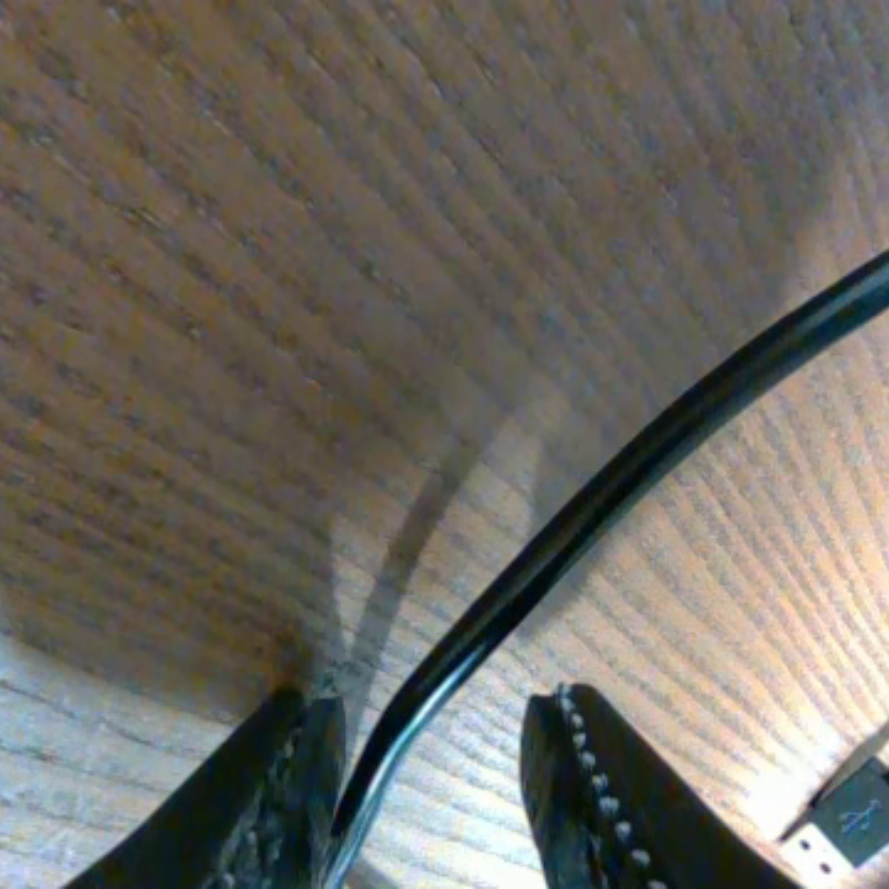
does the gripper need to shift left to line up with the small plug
No
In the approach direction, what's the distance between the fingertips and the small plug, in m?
0.06 m
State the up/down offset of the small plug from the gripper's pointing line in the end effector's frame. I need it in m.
Down: 0.09 m
